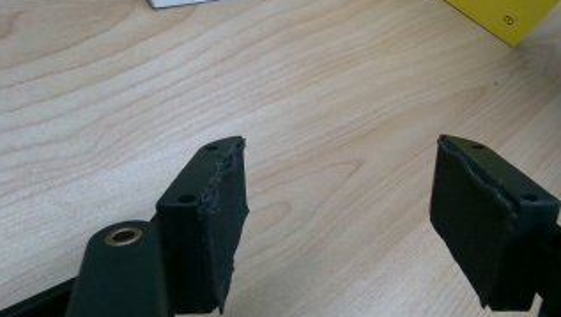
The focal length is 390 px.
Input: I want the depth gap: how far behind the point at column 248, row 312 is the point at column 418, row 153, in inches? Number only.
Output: 2.9
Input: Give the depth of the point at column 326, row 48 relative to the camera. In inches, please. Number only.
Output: 9.3
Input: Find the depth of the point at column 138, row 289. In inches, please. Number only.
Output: 2.5
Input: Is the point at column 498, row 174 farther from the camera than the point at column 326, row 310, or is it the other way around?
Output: point at column 326, row 310
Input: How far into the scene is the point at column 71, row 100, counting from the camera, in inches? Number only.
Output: 6.5
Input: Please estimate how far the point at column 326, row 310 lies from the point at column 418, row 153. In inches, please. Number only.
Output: 4.3
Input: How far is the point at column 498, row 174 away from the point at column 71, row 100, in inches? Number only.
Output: 6.2
